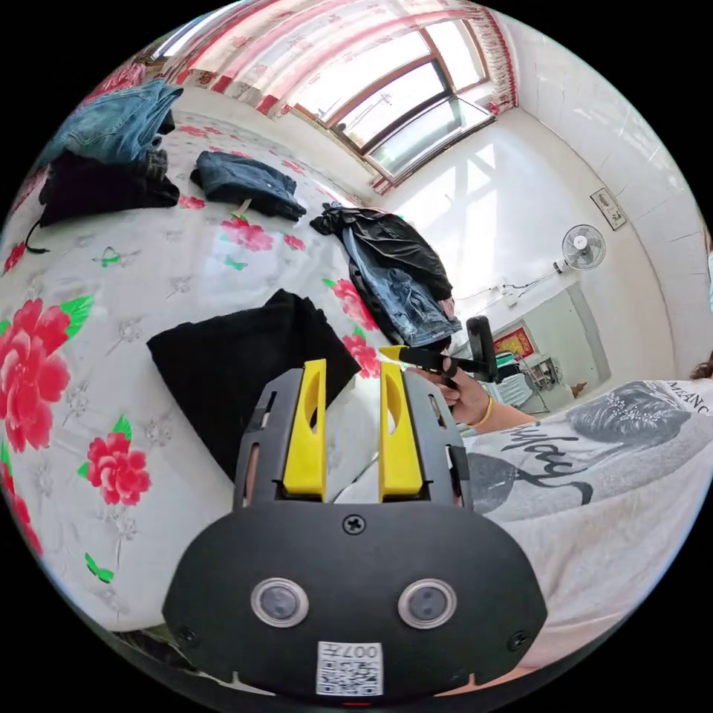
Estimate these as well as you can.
**Which of these two is further from the camera: the spot at <540, 355>, the spot at <534, 299>?**
spot at <540, 355>

**Work out how far the spot at <436, 474> is from the camera's viewpoint. (Unit: centimetres) Digits only.**
6.4

**What is the distance between the camera and the spot at <206, 460> in centimetres? Digits only.**
14.5

**Could you estimate how far the spot at <216, 298> is from the camera in centimetres? Digits only.**
23.6

**What's the depth of the spot at <380, 299> in this frame in centimetres? Digits only.**
52.5

**How far away from the viewer does the spot at <220, 292> sit in centimetres? Digits only.**
24.4

